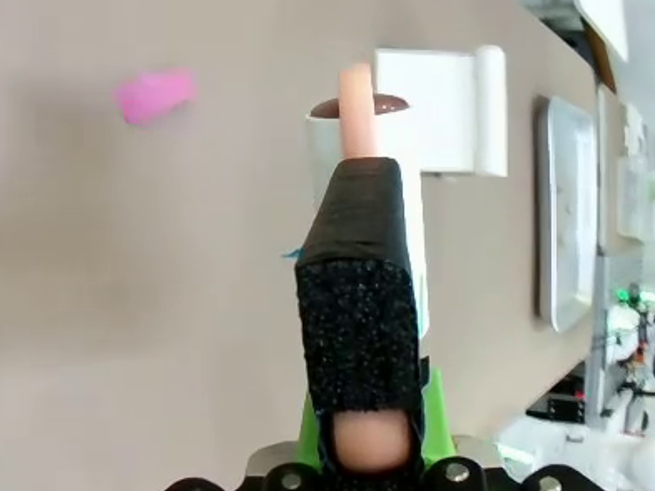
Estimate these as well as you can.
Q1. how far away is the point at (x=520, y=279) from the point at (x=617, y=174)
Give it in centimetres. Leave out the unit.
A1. 156

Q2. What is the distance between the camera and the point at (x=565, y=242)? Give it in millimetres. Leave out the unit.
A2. 988

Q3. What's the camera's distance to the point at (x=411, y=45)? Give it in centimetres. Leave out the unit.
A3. 55

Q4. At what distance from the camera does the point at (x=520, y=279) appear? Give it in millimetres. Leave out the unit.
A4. 803

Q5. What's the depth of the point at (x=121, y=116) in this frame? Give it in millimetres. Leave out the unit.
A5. 313

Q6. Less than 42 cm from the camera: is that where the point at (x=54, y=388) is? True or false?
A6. true

